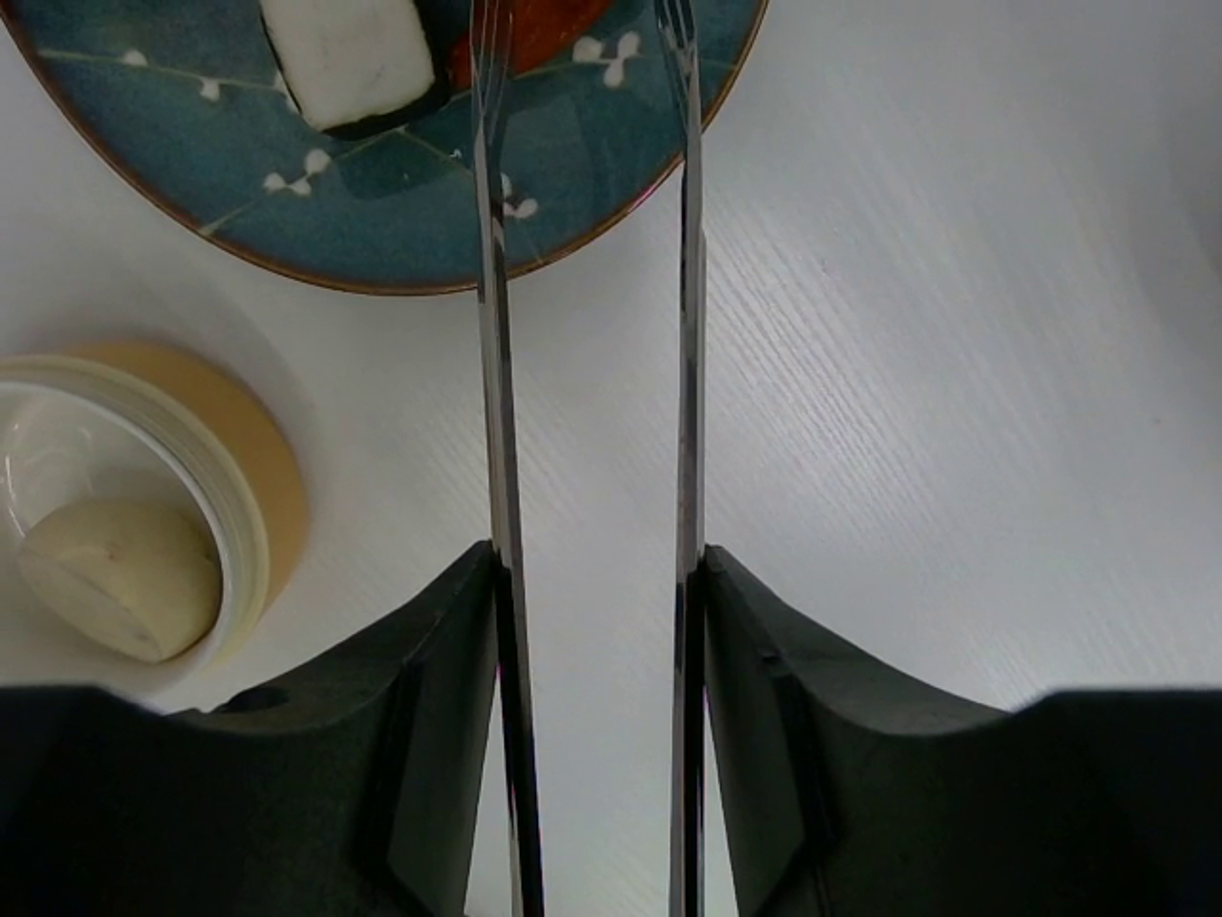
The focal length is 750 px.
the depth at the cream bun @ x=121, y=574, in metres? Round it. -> 0.22 m.
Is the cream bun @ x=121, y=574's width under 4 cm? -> No.
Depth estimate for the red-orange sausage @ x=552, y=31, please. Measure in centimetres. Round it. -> 21 cm.
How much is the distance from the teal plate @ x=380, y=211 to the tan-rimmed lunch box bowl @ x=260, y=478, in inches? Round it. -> 4 in.
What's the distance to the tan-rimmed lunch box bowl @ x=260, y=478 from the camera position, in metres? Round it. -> 0.24 m.
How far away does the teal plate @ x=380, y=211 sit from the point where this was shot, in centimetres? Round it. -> 22 cm.
